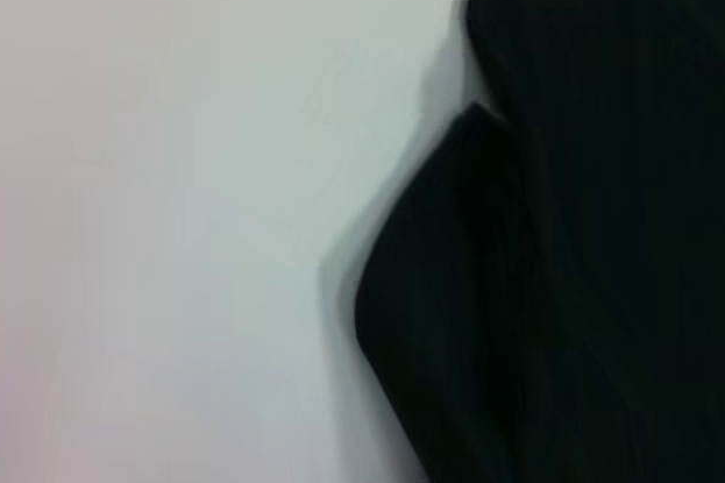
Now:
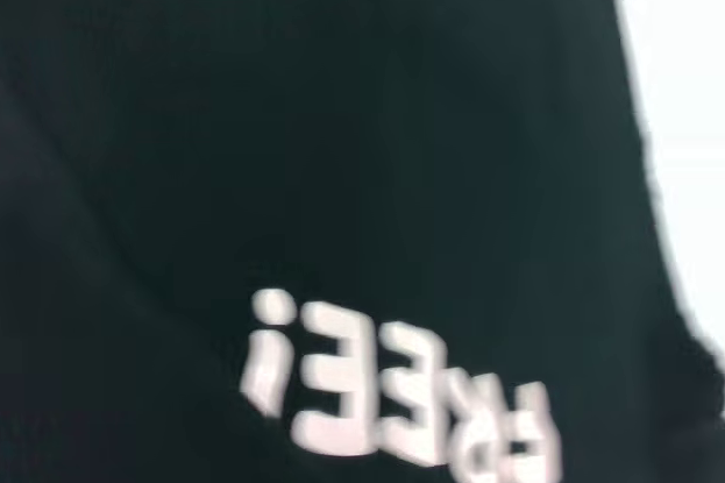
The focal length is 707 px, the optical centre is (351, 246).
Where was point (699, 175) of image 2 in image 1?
out of view
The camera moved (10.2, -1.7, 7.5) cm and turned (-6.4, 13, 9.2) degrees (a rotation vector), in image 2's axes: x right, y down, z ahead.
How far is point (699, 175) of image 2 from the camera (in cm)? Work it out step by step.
In image 1: out of view, so can't triangulate
Depth ≈ 57.8 cm
